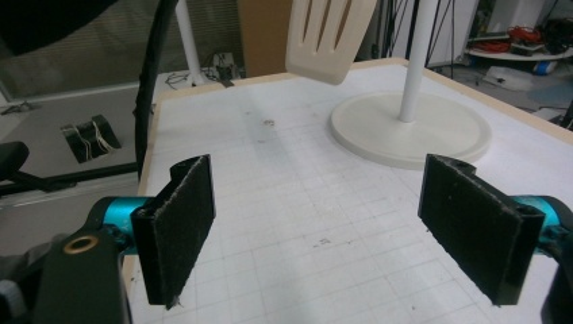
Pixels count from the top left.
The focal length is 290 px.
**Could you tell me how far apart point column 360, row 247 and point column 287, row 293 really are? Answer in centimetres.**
Just about 7.3 cm.

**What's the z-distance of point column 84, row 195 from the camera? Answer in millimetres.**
Looks like 1420 mm.

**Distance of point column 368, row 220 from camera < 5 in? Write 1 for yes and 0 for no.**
0

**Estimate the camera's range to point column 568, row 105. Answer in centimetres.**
184.8 cm or so.

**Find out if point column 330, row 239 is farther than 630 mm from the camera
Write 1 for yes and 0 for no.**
0

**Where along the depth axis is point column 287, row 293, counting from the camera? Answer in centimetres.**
I'd say 21.9 cm.

